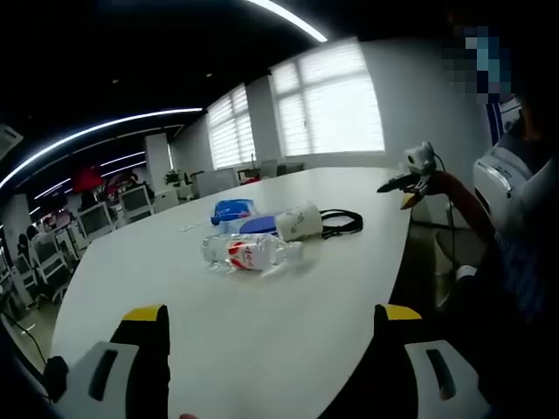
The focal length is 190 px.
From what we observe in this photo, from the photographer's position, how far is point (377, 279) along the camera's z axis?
0.222m

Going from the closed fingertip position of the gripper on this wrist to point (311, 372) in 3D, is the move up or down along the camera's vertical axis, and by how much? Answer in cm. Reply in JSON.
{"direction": "down", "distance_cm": 8.4}

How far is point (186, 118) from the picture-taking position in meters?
4.458

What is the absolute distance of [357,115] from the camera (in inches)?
78.00

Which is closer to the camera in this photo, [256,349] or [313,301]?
[256,349]

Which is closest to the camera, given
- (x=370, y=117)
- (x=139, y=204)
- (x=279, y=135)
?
(x=370, y=117)

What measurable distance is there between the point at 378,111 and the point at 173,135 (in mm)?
6295

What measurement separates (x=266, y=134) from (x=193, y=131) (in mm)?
3126

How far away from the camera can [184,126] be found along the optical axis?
4.905 meters

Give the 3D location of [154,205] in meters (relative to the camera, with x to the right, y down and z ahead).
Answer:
(-1.926, -0.246, 2.447)

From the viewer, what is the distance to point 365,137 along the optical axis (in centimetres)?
203.5

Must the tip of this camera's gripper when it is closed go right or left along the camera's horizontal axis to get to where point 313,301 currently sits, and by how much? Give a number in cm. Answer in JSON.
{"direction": "right", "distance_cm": 4.8}

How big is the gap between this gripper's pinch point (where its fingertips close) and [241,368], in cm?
9.6

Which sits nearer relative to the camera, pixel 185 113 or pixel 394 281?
pixel 394 281

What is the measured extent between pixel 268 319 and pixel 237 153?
4.053m

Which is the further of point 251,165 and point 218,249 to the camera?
point 251,165

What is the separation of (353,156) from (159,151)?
5.431 meters

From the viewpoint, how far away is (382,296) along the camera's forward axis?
0.628ft

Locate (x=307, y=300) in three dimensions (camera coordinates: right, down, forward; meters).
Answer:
(0.039, 0.100, 0.217)

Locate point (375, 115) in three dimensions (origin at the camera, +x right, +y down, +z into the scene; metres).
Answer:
(1.246, -1.336, 1.815)

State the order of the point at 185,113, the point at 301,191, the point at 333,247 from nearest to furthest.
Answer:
the point at 333,247
the point at 301,191
the point at 185,113

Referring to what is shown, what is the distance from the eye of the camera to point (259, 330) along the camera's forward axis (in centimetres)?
18.1

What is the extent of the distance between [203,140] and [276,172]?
325.2 cm

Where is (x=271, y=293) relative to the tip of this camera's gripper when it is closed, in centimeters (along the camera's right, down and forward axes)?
(-0.5, 4.8, 11.5)

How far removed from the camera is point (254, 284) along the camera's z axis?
265mm

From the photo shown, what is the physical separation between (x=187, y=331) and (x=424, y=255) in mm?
1878

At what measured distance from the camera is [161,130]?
4570mm
